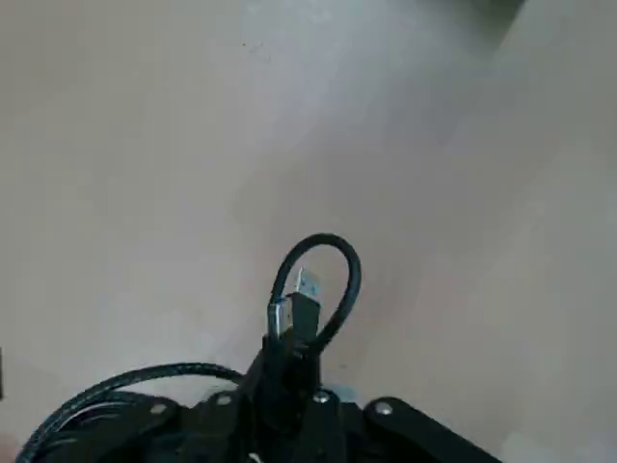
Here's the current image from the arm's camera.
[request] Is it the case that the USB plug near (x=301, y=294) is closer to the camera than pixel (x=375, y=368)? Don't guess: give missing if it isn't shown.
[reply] Yep
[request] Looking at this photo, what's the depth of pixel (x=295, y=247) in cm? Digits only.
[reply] 38.1
